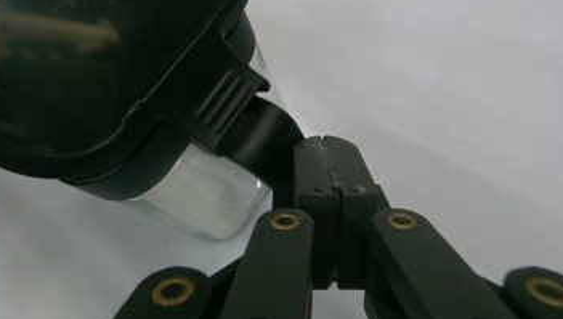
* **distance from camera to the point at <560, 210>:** 12.8 cm
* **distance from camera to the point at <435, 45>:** 17.3 cm
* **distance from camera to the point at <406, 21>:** 18.4 cm
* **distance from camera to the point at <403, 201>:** 14.6 cm
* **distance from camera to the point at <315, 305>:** 13.9 cm
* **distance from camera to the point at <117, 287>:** 16.7 cm
